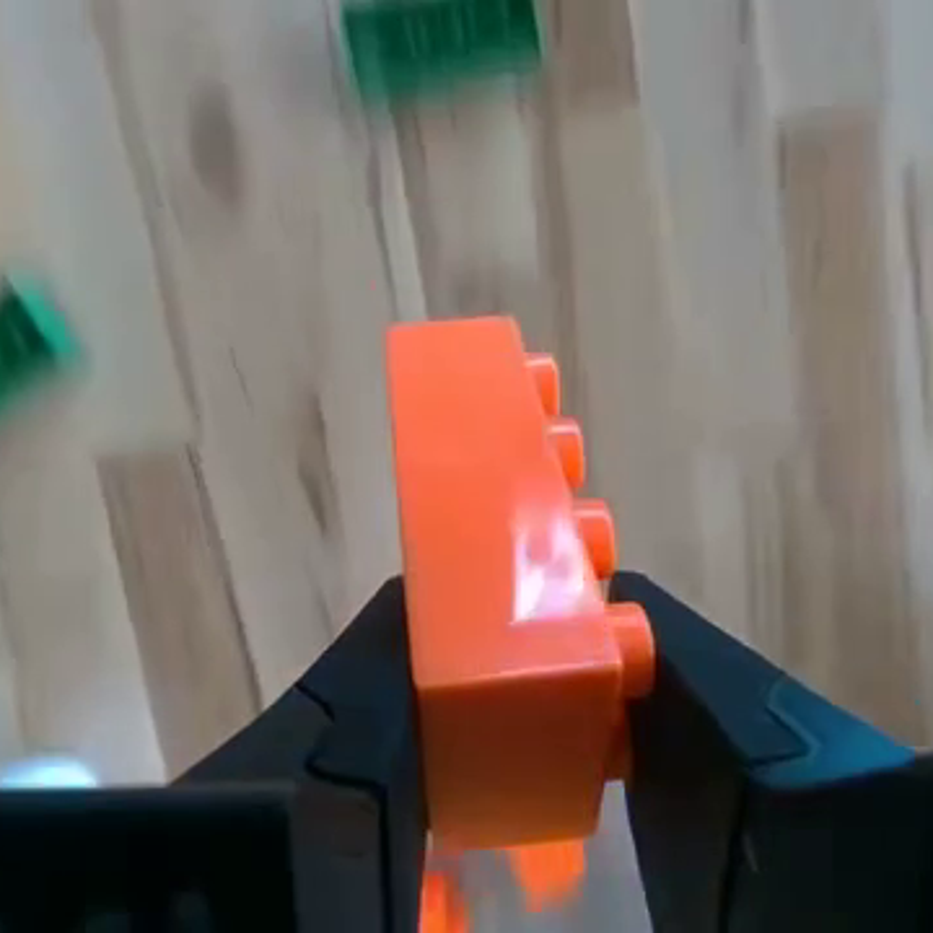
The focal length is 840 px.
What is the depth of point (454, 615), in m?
0.083
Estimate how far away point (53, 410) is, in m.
0.313
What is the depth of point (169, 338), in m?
0.310
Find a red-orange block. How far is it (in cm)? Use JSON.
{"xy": [529, 651], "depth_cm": 7.9}
